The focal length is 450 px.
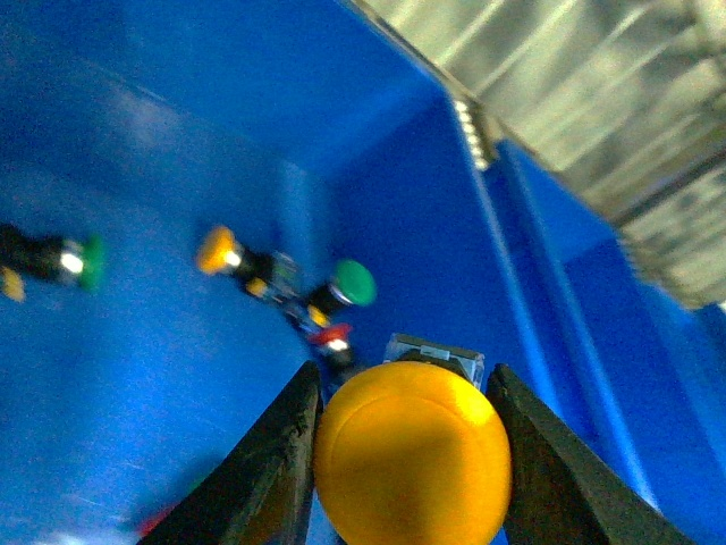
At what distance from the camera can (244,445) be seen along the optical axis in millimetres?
71

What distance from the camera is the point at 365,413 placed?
0.079m

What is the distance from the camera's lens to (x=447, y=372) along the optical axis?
81mm

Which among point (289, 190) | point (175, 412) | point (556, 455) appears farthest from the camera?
point (289, 190)

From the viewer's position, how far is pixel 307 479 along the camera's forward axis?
0.083 metres

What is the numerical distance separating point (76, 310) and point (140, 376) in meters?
0.052

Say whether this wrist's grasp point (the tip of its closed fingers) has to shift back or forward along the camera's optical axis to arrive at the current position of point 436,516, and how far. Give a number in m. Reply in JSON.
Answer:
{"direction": "back", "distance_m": 0.026}

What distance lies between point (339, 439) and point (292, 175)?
1.332 feet

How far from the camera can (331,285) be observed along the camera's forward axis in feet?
1.133

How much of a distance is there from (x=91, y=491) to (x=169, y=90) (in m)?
0.294

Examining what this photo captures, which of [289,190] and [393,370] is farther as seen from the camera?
[289,190]

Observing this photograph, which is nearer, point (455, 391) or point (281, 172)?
point (455, 391)

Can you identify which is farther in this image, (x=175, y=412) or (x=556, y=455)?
(x=175, y=412)

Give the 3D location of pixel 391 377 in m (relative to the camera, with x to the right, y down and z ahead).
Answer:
(0.005, 0.017, 0.080)

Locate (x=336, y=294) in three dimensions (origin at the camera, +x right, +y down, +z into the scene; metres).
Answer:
(-0.019, 0.012, 0.344)

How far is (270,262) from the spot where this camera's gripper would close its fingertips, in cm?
25.5

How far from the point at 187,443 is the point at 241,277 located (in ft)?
0.398

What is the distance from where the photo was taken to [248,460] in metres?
0.068

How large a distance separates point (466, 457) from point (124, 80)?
38.6 centimetres

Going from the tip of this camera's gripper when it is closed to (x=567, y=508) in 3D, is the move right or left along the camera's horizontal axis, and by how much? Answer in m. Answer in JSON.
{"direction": "right", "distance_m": 0.023}

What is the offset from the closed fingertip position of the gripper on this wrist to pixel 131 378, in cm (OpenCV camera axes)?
(-14.4, 3.7, 16.2)

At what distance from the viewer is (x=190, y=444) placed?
0.891 feet

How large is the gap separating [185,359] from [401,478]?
9.73 inches

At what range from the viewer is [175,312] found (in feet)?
0.986

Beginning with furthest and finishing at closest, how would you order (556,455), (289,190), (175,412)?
(289,190)
(175,412)
(556,455)

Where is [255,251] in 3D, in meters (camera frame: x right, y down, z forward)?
(-0.087, -0.023, 0.373)

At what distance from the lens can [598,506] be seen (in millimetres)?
62
